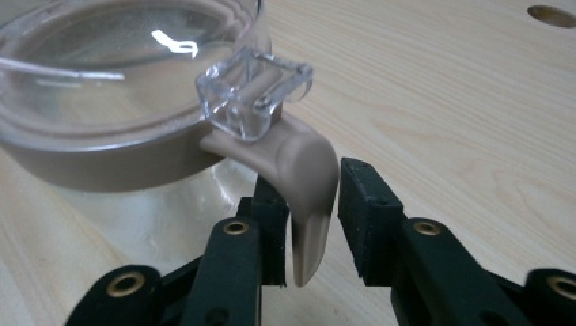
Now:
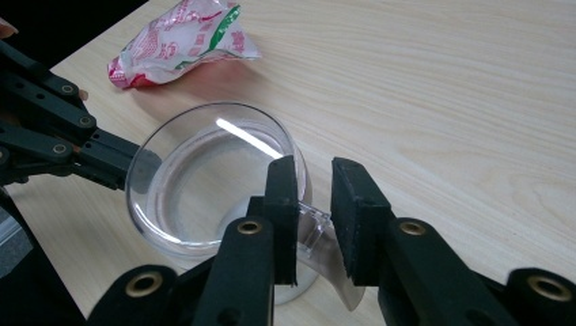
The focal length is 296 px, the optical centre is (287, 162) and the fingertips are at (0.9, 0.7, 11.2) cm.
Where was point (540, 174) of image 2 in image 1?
[524, 174]
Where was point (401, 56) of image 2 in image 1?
[387, 38]
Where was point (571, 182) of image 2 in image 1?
[555, 187]
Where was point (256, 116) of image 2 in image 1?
out of view
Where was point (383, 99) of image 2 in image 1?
[363, 72]
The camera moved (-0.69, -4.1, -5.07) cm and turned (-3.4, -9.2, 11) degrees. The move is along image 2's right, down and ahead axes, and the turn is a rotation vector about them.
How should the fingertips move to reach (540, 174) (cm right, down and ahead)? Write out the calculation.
In image 1: (524, 174)
Lens distortion: small
With the camera's turn undone = (524, 174) rotated by (3.4, 9.2, -11) degrees = (611, 99)
Shift in y = 99 - 174 = -75 px
Pixels from centre = 99 - 162 = -63 px
Depth = (focal length · move down - pixels from centre · move ahead) / shift = (296 · (-4.1) - (-63) · (-5.07)) / (-75) = (-1213.6 - 319.41) / (-75) = -1533.01 / (-75) = 20.4 cm
Right of the camera ≈ 17.6 cm
Down from the camera ≈ 0.8 cm
Offset = (right, down, depth) - fingertips = (17.6, 0.8, 20.4) - (0.9, 0.7, 11.2) = (16.7, 0.1, 9.2) cm
Would closing now pinch that exact spot? no
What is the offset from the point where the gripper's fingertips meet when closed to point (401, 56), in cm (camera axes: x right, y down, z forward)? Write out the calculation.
In image 1: (387, 38)
Lens distortion: small
With the camera's turn undone = (387, 38) rotated by (3.4, 9.2, -11) degrees = (417, -16)
Shift in y = -16 - 56 = -72 px
Pixels from centre = -16 - 162 = -178 px
Depth = (focal length · move down - pixels from centre · move ahead) / shift = (296 · (-4.1) - (-178) · (-5.07)) / (-72) = (-1213.6 - 902.46) / (-72) = -2116.06 / (-72) = 29.4 cm
Right of the camera = (x - centre x) · depth / focal length = (401 - 287) · 29.4 / 296 = 11.3 cm
Down from the camera = (y - centre y) · depth / focal length = (56 - 162) · 29.4 / 296 = -10.5 cm
Offset = (right, down, depth) - fingertips = (11.3, -10.5, 29.4) - (0.9, 0.7, 11.2) = (10.4, -11.2, 18.2) cm
Would closing now pinch that exact spot? no
